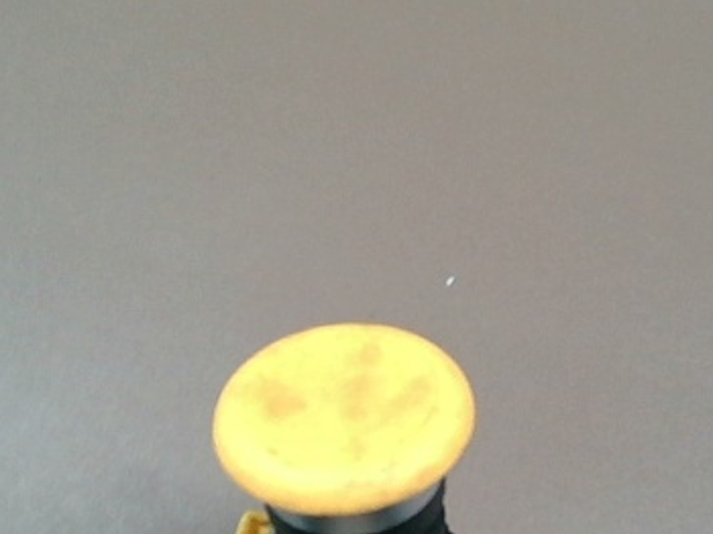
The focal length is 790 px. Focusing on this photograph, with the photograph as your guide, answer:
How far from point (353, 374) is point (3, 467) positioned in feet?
0.568

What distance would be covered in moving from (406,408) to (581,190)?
0.177m

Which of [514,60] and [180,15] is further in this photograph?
[180,15]

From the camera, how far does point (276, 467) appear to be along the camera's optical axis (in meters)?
0.109

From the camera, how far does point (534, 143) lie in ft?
0.929

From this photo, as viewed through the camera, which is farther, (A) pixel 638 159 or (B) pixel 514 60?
(B) pixel 514 60

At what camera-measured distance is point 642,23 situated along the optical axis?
0.305 m

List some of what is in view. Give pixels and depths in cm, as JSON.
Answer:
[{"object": "round orange cap", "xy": [345, 416], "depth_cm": 11.4}]

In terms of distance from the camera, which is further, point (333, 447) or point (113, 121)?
point (113, 121)

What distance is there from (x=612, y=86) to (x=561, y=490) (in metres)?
0.153

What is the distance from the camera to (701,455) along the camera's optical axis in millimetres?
217

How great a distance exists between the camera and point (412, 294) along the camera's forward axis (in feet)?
0.847

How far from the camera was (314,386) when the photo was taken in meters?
0.119

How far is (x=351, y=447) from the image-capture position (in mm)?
109

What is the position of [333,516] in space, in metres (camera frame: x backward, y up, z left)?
(-0.112, -0.036, 0.003)

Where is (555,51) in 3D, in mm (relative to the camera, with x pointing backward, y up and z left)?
(-304, 81, -76)

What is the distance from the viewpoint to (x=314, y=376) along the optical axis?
0.397 feet

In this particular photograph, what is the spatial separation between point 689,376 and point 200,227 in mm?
170
